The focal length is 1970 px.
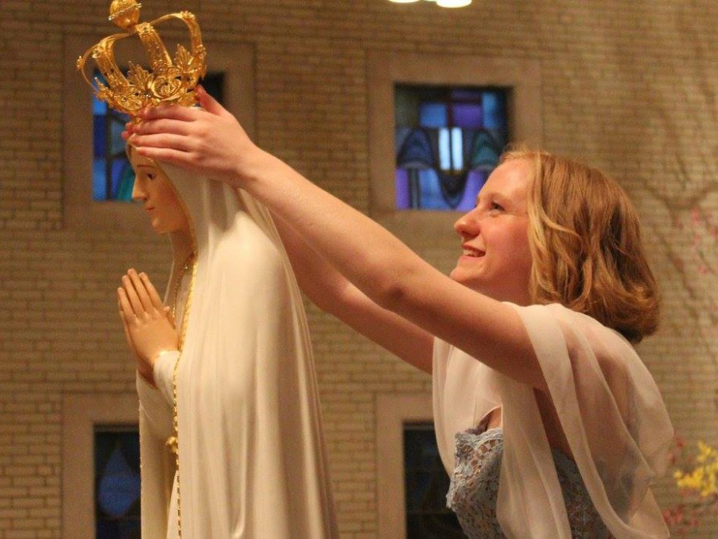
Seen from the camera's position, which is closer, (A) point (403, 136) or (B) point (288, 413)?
(B) point (288, 413)

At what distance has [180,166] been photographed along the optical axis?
4.15 meters

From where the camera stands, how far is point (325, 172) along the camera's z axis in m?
13.1

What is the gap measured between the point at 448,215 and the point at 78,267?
2789 millimetres

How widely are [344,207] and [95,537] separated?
28.4ft

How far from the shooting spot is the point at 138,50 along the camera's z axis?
12825 millimetres

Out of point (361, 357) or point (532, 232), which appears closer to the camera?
point (532, 232)

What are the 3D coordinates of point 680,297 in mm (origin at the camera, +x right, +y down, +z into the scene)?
(2362, 203, 14501)

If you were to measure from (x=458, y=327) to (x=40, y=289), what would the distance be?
28.5 ft

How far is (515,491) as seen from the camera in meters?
3.95

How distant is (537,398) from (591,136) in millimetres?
10277

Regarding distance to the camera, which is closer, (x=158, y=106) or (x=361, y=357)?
(x=158, y=106)

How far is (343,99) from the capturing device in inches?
522

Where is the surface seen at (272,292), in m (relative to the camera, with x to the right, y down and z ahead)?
(-0.18, 0.05, 4.03)

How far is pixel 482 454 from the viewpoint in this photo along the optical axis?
408cm

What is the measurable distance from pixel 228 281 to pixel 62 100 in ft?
28.1

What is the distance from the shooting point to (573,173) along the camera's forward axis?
426 cm

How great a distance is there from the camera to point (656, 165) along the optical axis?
570 inches

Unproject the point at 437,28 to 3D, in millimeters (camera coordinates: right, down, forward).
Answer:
(539, -1667, 13651)

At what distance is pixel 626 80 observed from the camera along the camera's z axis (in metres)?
14.4

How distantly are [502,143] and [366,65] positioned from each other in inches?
53.6
